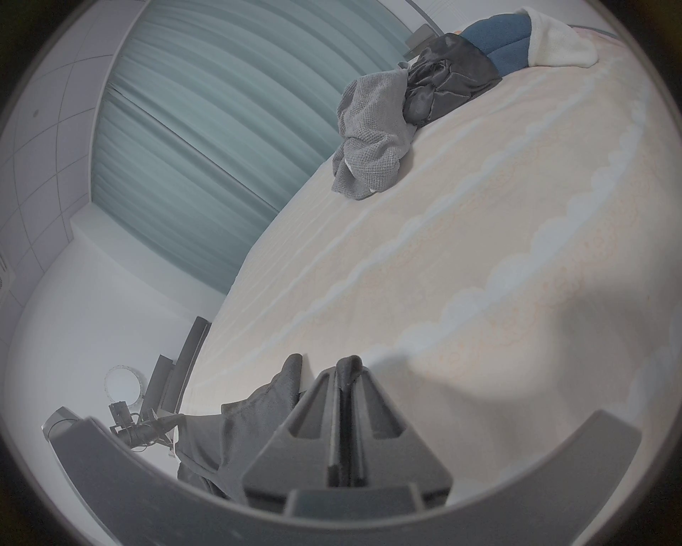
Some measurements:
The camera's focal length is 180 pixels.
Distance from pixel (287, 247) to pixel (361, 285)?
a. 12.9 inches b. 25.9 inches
a
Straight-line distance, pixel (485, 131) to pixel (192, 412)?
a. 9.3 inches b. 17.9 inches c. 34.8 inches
c
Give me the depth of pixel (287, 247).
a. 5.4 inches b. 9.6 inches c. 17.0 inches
c
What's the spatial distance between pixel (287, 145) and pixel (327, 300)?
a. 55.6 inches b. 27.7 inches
a
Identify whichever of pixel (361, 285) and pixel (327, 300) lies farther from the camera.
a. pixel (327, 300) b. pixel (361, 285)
a
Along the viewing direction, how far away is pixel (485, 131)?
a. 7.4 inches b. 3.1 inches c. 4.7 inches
c
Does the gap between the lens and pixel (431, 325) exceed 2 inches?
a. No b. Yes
b
